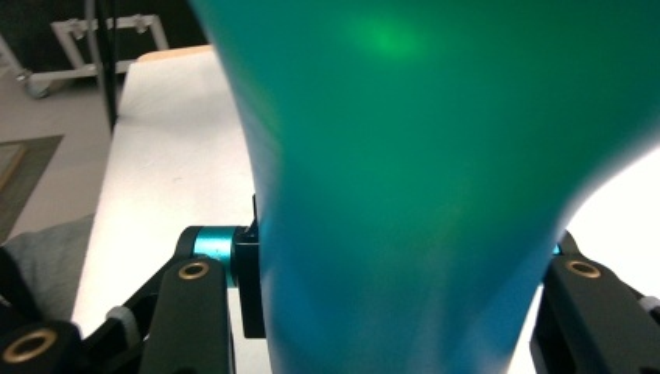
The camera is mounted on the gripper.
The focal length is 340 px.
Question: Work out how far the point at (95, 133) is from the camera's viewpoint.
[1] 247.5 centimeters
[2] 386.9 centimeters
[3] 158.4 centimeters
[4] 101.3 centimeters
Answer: [3]

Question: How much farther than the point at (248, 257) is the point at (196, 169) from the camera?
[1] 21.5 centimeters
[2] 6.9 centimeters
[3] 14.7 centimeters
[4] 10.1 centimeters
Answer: [1]

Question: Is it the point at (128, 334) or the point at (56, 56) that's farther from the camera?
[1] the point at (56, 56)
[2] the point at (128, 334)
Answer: [1]

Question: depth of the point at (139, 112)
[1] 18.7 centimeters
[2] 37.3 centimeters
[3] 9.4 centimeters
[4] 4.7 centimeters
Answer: [2]

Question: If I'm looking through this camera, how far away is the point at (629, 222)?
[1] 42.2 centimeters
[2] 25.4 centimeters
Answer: [2]

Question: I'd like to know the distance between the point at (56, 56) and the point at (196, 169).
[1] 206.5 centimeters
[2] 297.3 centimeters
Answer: [1]

